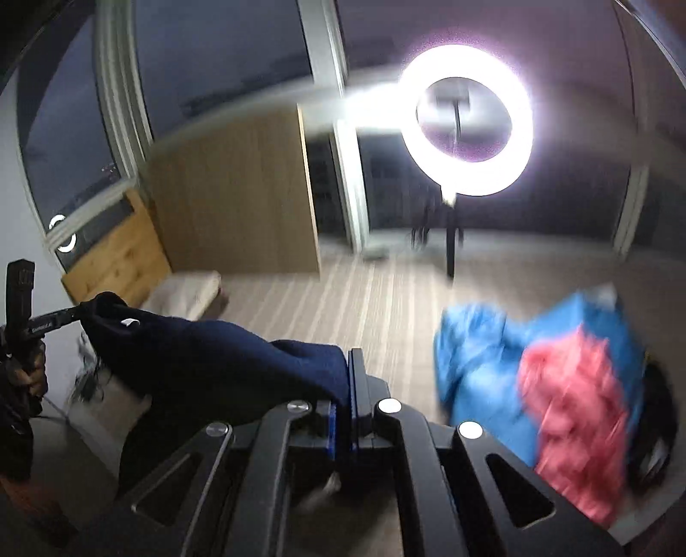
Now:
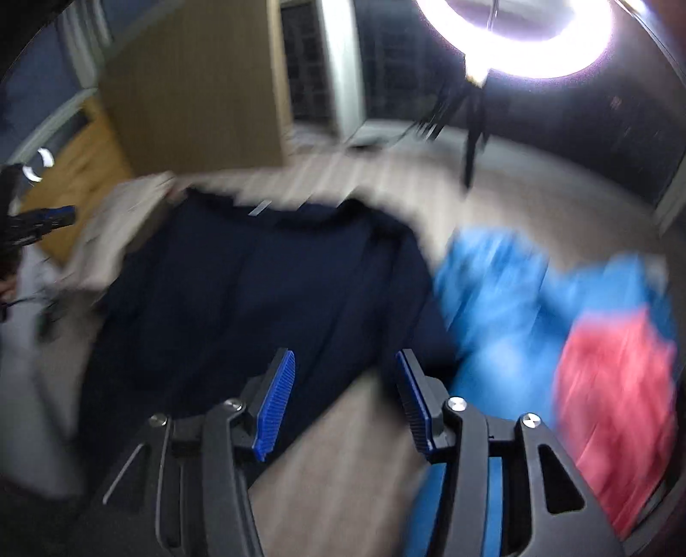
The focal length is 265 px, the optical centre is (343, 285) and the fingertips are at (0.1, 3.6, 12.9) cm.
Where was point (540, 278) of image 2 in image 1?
[502, 325]
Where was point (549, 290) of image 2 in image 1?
[510, 331]
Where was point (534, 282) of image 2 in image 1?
[498, 329]
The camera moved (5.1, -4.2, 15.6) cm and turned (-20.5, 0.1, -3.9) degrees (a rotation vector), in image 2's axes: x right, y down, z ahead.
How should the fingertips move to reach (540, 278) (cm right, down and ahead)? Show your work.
In image 1: (502, 325)
Lens distortion: too large to triangulate
Estimated depth ≈ 21.8 cm
Right of the camera ≈ 20.4 cm
Down from the camera ≈ -0.7 cm
From the fingertips = (right, down, depth) - fingertips = (20.4, -0.7, 21.8) - (0.1, 3.6, 12.9) = (20.3, -4.3, 8.9) cm
Is that point where the fingertips would close? no
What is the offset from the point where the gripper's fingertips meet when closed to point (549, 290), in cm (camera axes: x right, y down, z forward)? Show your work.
In image 1: (510, 331)
Lens distortion: too large to triangulate
Estimated depth ≈ 20.8 cm
Right of the camera ≈ 20.8 cm
Down from the camera ≈ 0.6 cm
From the fingertips = (right, down, depth) - fingertips = (20.8, 0.6, 20.8) - (0.1, 3.6, 12.9) = (20.7, -3.0, 7.9) cm
Is that point where the fingertips would close? no
